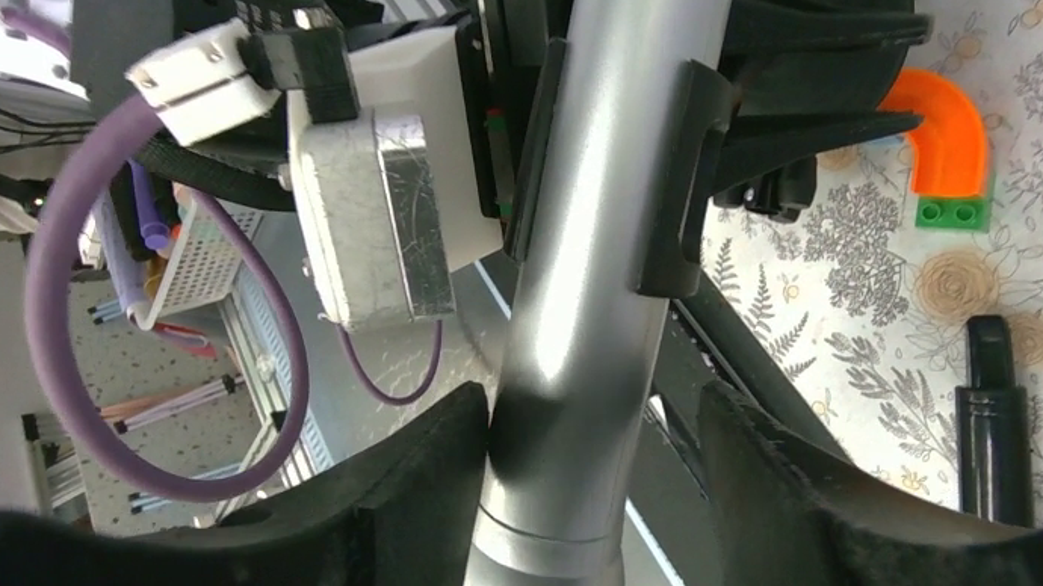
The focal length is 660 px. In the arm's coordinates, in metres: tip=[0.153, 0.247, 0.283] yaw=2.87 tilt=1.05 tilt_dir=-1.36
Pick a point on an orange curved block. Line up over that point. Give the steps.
Orange curved block: pixel (950, 139)
Spot straight below the gripper: (915, 338)
Gap right in the image: about 0.026 m
Gap up in the image: about 0.100 m
Image right, in the arm's axes = (cos(yaw), sin(yaw)) = (cos(2.87), sin(2.87)) = (-0.963, 0.268)
Image up, in the arm's axes = (-sin(yaw), cos(yaw)) = (-0.268, -0.963)
Move = gap right * image right + gap up * image up = 0.026 * (-0.963, 0.268) + 0.100 * (-0.268, -0.963) = (-0.052, -0.089) m
New position = tip + move = (0.153, 0.247) + (-0.052, -0.089) = (0.101, 0.158) m
Length of the move = sqrt((-0.052)^2 + (-0.089)^2) = 0.103 m
Lined up before moving (within 0.02 m)? 0.103 >= 0.02, so no
